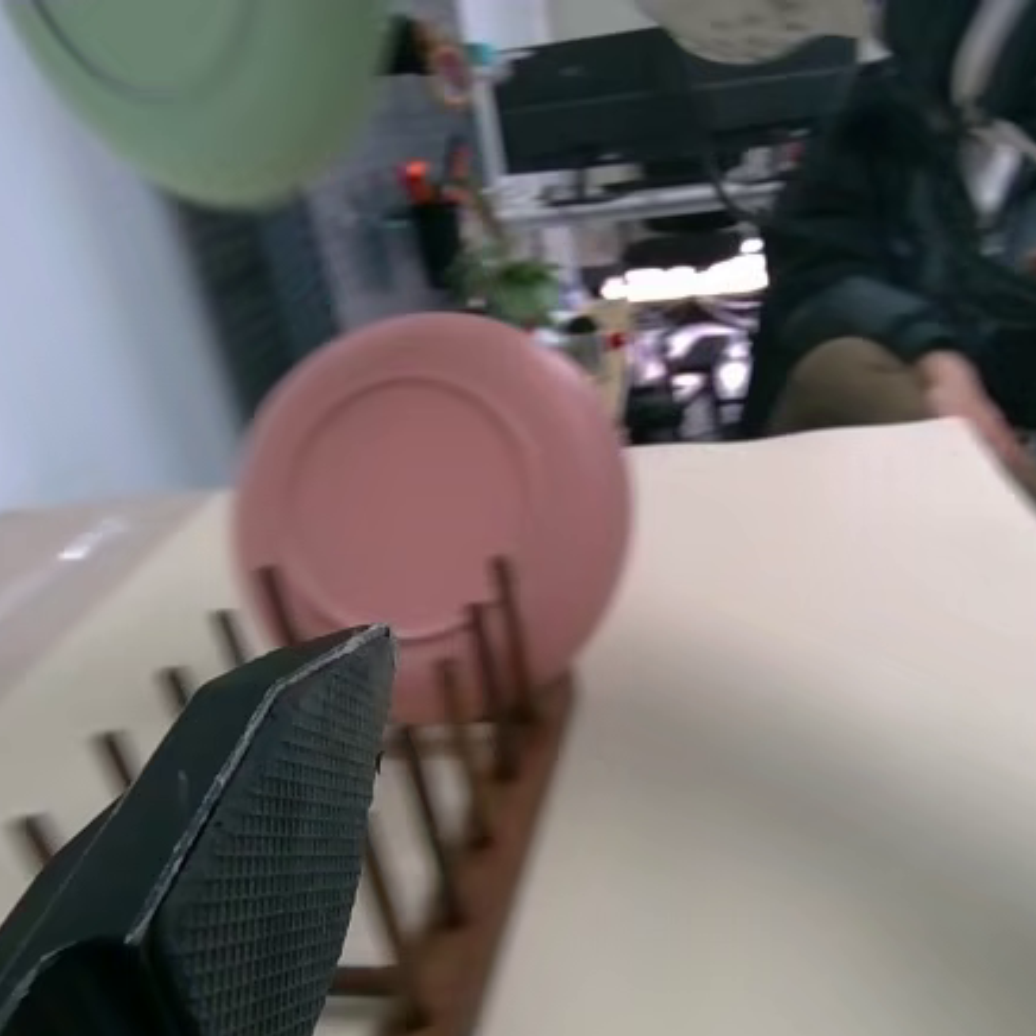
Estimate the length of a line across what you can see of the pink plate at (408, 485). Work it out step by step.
True span ~ 14.7 cm
Edge pixels: (278, 391), (597, 623)
Apparent span = sqrt((597 - 278)**2 + (623 - 391)**2) = 394 px
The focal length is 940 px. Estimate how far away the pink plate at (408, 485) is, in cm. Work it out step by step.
Distance = focal length * true span / apparent span = 940 * 14.7 / 394 = 35.1 cm
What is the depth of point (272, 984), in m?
0.069
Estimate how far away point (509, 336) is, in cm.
34.6
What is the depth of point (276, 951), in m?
0.071
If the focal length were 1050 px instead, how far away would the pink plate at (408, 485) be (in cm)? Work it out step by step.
Distance = focal length * true span / apparent span = 1050 * 14.7 / 394 = 39.2 cm
